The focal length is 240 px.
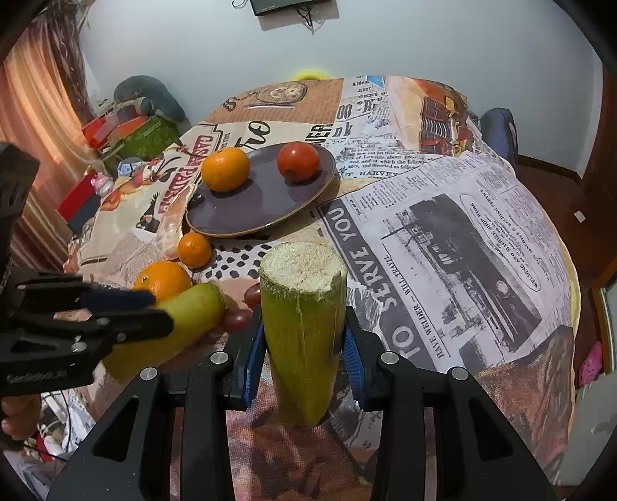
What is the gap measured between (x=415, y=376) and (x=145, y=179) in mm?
494

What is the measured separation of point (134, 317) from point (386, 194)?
0.817 ft

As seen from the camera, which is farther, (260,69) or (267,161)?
(260,69)

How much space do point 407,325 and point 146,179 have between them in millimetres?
476

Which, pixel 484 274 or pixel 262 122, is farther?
pixel 262 122

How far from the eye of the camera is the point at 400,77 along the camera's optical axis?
0.410 metres

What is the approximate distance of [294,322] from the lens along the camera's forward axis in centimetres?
8.3

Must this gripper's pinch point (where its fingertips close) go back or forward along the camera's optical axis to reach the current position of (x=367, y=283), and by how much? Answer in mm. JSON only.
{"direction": "forward", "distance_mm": 58}

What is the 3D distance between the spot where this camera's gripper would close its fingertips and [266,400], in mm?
70

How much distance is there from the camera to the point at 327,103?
0.464 m

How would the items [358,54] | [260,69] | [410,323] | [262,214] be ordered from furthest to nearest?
[260,69], [358,54], [262,214], [410,323]

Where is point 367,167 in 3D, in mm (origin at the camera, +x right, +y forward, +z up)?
(83, 281, 111)

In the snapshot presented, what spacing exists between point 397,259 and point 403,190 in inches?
3.64

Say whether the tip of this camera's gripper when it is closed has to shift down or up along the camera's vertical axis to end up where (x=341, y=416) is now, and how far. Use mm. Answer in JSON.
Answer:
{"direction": "down", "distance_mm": 70}

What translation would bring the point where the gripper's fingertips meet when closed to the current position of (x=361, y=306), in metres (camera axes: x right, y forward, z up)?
(0.045, 0.048, -0.003)

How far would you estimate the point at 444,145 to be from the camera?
287mm

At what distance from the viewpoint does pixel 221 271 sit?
0.734 ft

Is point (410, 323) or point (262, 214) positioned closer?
point (410, 323)

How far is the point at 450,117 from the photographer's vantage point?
333 millimetres

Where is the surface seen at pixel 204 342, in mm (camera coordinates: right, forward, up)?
(-78, 173, -70)

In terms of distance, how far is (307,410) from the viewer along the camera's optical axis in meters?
0.108

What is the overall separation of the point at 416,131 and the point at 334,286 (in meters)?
0.358

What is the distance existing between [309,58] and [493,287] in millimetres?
1350

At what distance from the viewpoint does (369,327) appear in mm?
167

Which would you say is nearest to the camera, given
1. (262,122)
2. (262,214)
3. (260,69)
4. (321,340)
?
(321,340)

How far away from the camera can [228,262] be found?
23.1 cm

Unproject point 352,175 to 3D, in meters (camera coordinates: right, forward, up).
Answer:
(0.062, 0.276, 0.098)
